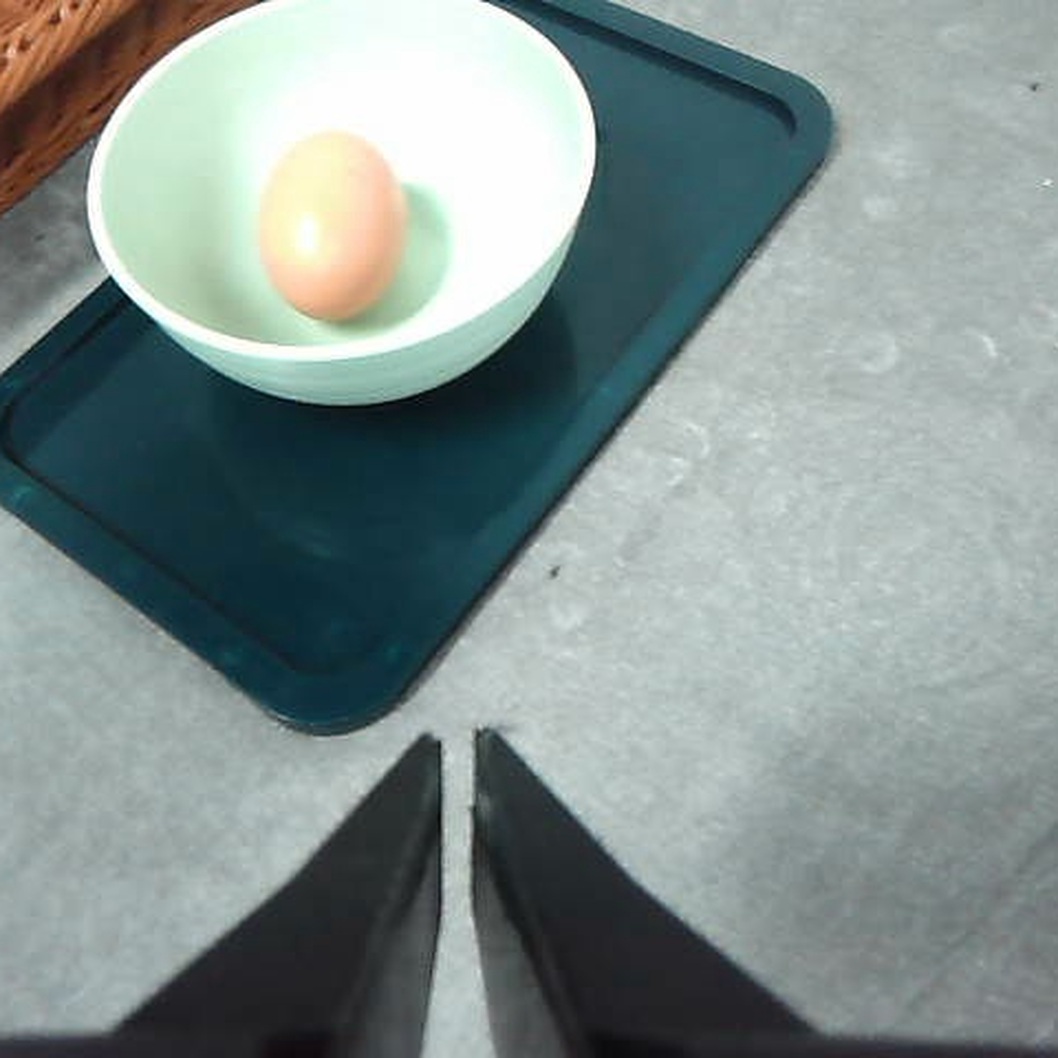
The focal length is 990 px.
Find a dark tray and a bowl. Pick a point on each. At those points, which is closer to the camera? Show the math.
Dark tray: pixel (311, 545), depth ~ 27.6 cm
Bowl: pixel (452, 87), depth ~ 30.4 cm
Depths: 27.6 < 30.4
Closer to the camera: dark tray
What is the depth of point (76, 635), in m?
0.274
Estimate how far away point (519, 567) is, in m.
0.272
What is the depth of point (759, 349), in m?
0.297
